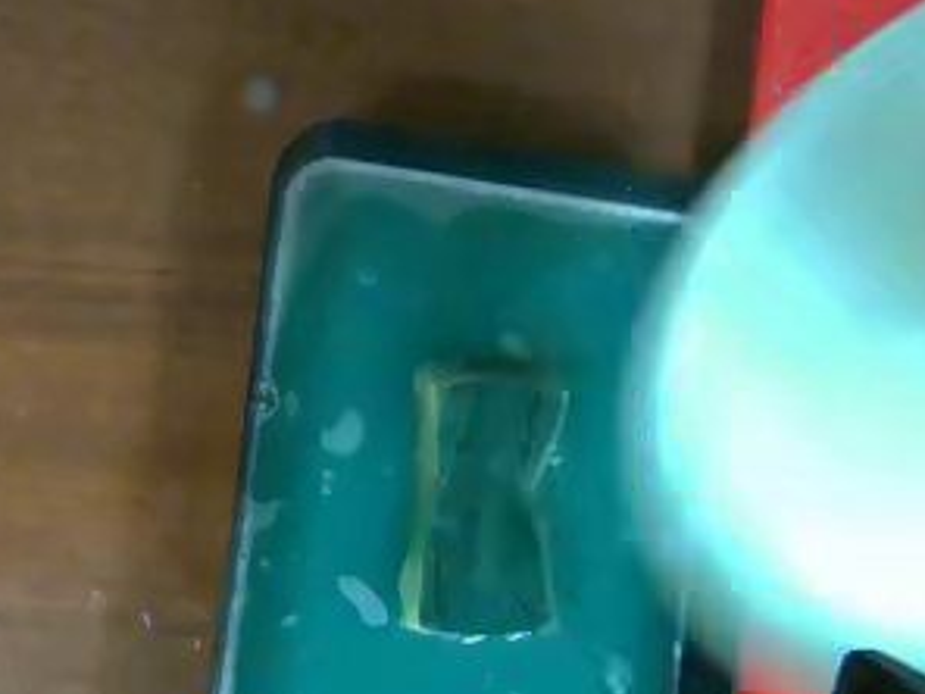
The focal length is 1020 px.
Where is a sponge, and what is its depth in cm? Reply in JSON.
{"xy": [485, 507], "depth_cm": 36.8}
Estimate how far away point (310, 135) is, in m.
0.37
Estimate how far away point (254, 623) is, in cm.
37.1
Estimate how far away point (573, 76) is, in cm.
40.5
